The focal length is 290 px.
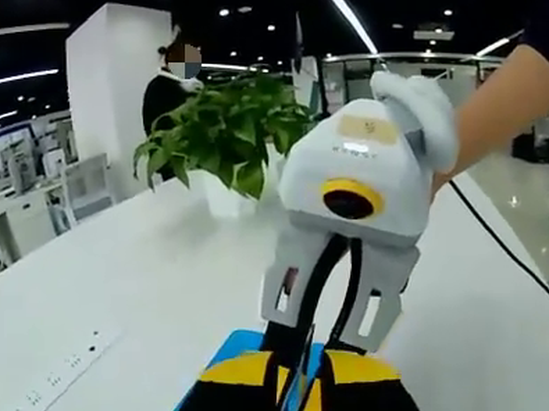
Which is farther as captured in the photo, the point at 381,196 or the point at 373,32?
the point at 373,32

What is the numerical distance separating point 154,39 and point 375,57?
4054 millimetres

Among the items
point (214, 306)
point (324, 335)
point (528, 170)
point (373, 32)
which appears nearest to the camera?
point (324, 335)

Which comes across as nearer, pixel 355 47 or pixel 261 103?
pixel 261 103

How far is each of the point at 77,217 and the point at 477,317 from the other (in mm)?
2552

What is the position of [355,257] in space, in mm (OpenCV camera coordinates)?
(46, 30, 163)

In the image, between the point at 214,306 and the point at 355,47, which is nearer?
the point at 214,306

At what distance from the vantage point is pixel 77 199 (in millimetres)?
2085

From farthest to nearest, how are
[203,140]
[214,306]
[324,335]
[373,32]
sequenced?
[373,32] > [203,140] > [214,306] > [324,335]

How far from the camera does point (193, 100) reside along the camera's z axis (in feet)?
2.081

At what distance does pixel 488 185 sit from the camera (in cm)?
305.1

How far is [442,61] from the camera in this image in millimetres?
4574

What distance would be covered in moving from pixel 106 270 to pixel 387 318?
550 mm

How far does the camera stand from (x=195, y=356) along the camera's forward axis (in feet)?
0.954

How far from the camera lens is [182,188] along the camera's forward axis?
41.76 inches

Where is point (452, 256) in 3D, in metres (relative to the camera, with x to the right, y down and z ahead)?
(0.281, 0.078, 0.398)

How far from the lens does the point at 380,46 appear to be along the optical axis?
16.157 feet

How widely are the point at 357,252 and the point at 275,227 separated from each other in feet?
1.463

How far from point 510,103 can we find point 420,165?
0.511 ft

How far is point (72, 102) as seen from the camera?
2.855 m

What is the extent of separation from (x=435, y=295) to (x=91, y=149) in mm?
3624

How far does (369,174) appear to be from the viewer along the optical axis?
0.111m

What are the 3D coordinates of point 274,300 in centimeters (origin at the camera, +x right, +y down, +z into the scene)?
(0.0, 5.3, 15.7)
